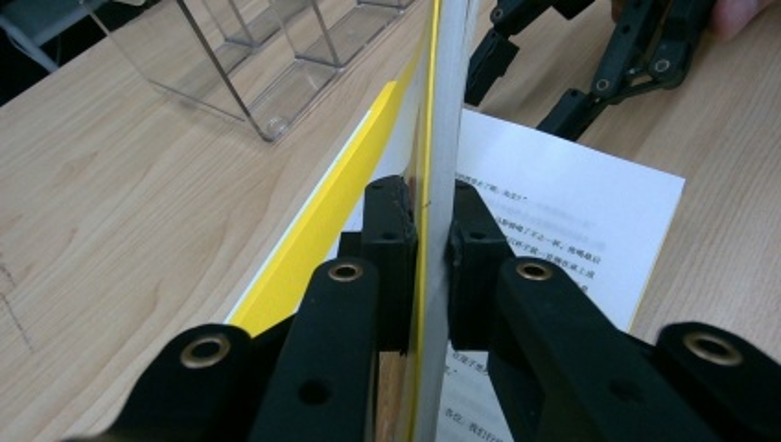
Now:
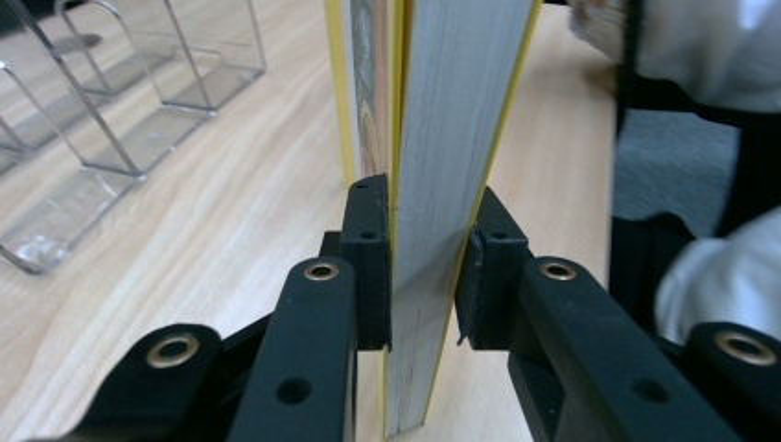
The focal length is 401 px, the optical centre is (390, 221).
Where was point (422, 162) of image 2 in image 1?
moved
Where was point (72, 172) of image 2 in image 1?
[288, 63]
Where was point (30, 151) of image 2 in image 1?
[257, 46]
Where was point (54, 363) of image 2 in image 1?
[281, 208]
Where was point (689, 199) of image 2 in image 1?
out of view
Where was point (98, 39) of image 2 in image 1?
out of view
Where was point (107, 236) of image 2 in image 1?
[315, 117]
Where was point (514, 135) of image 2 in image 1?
[754, 32]
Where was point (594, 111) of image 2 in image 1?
out of view
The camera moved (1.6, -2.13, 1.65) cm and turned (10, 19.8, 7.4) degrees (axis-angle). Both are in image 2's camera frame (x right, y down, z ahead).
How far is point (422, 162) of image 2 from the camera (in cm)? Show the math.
Match in image 1: it moved, so can't triangulate
Estimated depth ≈ 7.1 cm
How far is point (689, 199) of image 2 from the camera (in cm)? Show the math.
Match in image 1: out of view, so can't triangulate
Estimated depth ≈ 107.7 cm
